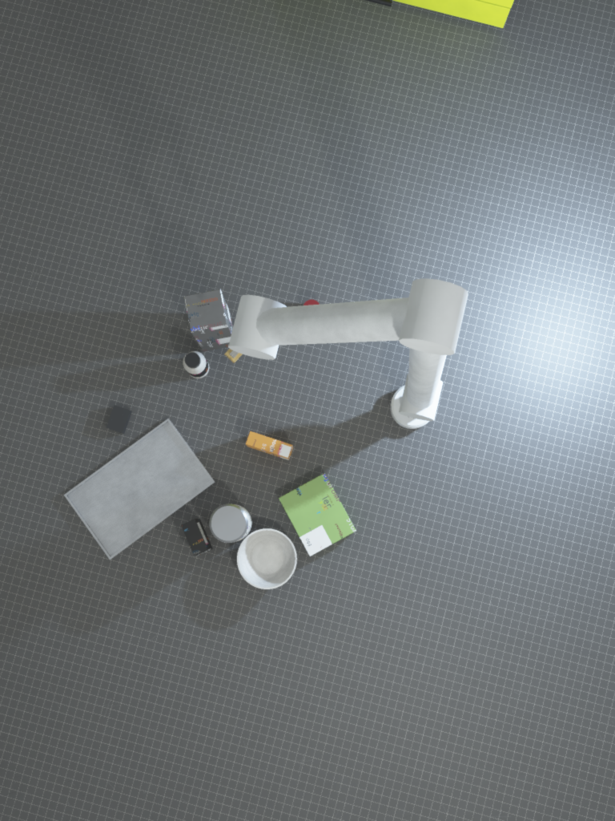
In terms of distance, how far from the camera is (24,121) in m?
1.960

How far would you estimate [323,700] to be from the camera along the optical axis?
5.969 feet

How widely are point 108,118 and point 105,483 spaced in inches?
30.49

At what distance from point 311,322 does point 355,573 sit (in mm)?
794

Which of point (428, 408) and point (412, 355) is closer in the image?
point (412, 355)

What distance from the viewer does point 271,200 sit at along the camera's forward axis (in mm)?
1936

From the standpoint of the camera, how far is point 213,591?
6.053 ft

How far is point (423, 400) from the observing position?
1.587m

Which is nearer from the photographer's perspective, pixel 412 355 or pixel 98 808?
pixel 412 355

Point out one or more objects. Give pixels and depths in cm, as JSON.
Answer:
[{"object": "tray", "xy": [139, 488], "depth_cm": 186.6}, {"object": "box", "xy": [269, 445], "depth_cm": 181.1}]

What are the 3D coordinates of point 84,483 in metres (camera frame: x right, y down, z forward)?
(-0.452, 0.148, 1.868)

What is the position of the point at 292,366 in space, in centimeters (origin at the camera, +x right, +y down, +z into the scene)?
(-3.0, -9.1, 189.6)

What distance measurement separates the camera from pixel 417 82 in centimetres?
196.4

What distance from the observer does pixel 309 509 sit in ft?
6.005

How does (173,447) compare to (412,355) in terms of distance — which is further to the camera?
(173,447)

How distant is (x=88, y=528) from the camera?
1850mm

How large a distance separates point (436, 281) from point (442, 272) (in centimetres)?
86.6

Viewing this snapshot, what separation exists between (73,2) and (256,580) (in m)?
1.292
